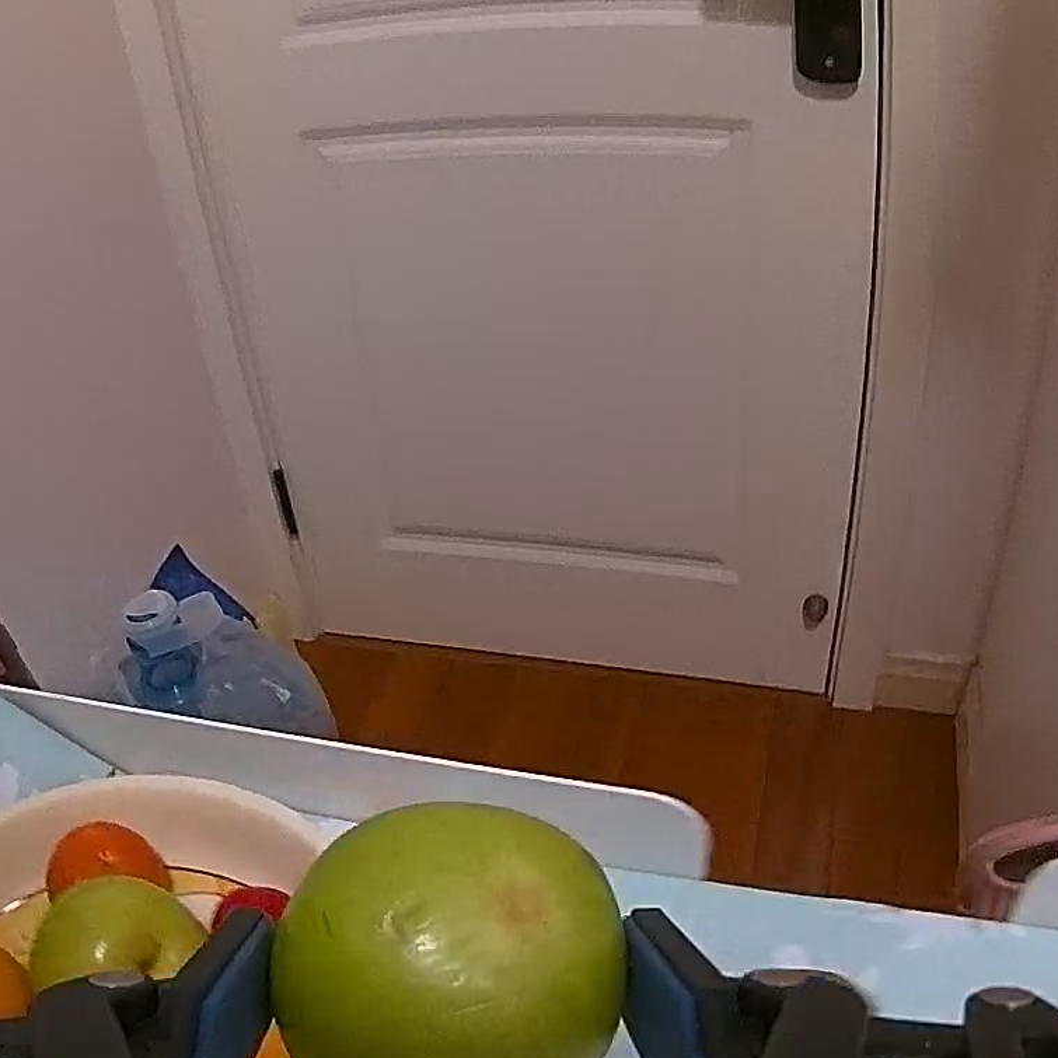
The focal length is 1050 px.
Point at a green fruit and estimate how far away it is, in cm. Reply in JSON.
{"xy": [447, 992], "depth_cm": 11.5}
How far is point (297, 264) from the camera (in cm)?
119.7
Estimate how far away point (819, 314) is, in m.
1.034
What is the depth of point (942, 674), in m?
1.306
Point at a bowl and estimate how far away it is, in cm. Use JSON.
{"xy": [202, 803], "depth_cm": 34.1}
